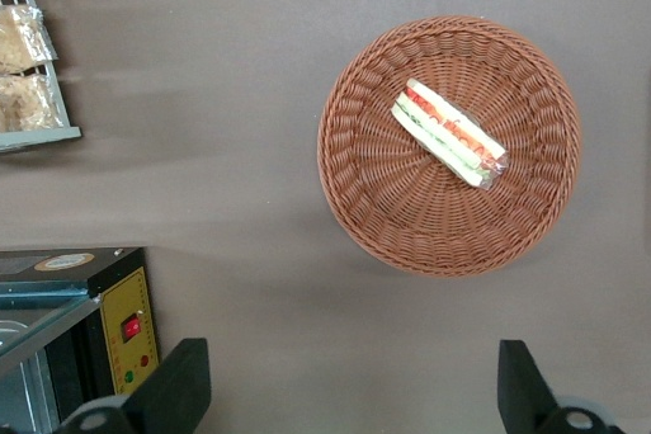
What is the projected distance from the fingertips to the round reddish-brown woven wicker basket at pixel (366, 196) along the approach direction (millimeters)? 439 mm
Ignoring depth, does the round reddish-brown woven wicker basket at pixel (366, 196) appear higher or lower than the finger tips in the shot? higher
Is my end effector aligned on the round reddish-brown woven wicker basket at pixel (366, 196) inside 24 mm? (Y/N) N
